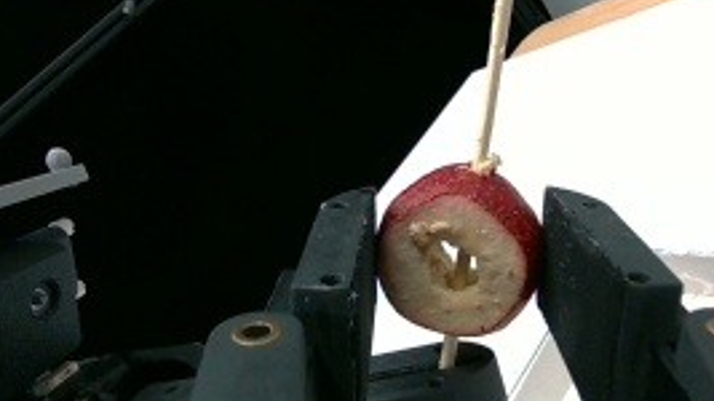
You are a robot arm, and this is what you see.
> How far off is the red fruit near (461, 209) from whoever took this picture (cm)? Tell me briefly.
Along the camera's viewing axis, the red fruit near (461, 209) is 8.5 cm out.
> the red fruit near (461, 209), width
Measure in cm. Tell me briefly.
A gripper closing on the red fruit near (461, 209) needs an opening of about 2.4 cm.
